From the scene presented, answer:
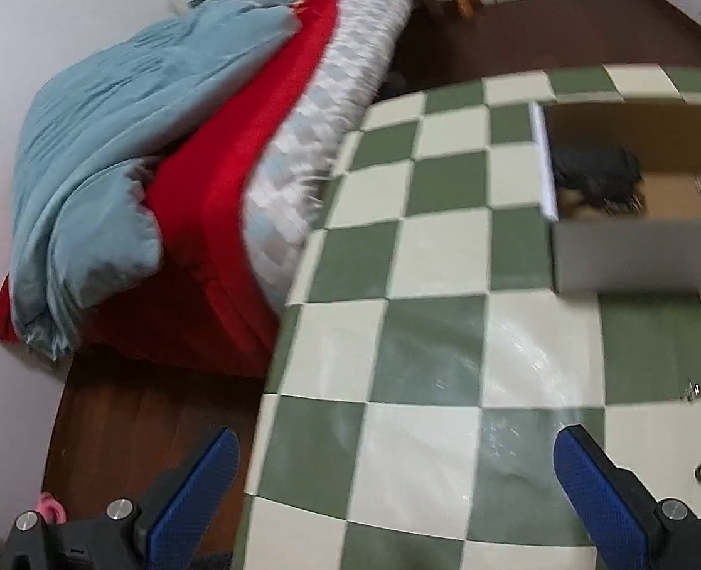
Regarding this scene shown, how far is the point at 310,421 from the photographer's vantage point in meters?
0.255

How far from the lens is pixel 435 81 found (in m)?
1.304

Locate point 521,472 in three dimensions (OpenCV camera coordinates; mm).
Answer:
(91, 101, 175)

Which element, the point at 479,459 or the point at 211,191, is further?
the point at 211,191

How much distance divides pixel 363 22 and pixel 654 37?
1.297 metres

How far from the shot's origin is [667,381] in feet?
0.516

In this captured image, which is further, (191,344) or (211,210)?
(191,344)

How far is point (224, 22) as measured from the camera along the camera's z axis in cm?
67.1

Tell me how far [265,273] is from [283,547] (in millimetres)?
286

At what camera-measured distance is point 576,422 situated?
17.5 centimetres

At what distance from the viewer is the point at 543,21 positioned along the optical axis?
1316 millimetres

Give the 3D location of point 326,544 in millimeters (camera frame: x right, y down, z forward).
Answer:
(-20, 160, 200)

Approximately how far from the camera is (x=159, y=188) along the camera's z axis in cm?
50.1

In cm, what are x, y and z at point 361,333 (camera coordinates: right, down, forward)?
(0.8, 3.4, 27.6)

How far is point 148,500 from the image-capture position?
7.0 centimetres

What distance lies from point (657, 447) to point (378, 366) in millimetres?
184

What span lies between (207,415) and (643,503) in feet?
3.200

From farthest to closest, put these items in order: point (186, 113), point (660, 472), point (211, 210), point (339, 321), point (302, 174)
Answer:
point (186, 113)
point (302, 174)
point (211, 210)
point (339, 321)
point (660, 472)

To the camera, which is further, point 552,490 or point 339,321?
point 339,321

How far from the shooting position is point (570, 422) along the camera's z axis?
6.95 inches

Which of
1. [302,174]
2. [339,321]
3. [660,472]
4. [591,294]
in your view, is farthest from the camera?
[302,174]

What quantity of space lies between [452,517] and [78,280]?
503mm

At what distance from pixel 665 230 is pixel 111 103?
2.871 ft
